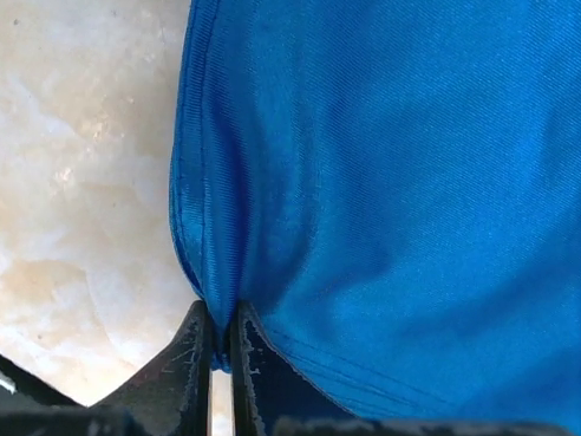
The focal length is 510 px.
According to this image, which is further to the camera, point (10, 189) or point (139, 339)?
point (139, 339)

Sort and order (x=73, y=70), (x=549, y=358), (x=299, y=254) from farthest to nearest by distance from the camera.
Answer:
1. (x=549, y=358)
2. (x=299, y=254)
3. (x=73, y=70)

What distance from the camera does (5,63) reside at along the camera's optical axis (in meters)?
0.118

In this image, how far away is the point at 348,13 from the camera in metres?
0.124

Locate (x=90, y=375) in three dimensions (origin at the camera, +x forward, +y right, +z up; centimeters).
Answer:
(15.3, -6.3, -4.9)

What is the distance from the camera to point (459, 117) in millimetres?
136

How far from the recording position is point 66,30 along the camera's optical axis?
117mm

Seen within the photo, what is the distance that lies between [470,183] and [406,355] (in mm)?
54

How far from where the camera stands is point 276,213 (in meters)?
0.138

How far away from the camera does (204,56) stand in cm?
12.2

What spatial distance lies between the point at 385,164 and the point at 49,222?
0.301 ft

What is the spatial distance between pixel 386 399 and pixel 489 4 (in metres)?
0.115

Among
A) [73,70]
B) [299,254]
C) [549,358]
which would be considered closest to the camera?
[73,70]

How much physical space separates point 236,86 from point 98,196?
4.7cm

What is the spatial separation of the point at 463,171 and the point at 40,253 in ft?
0.386

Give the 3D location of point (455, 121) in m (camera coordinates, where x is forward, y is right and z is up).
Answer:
(0.136, 0.042, 0.025)

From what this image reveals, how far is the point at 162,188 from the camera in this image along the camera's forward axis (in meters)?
0.134

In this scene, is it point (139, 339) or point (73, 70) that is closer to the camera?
point (73, 70)

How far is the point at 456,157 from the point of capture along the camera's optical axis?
0.139 metres

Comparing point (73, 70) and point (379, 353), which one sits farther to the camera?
point (379, 353)

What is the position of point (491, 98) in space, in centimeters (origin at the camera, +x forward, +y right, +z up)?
(13.6, 5.0, 3.0)

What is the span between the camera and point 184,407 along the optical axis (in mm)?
73

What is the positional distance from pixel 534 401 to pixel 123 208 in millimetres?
142
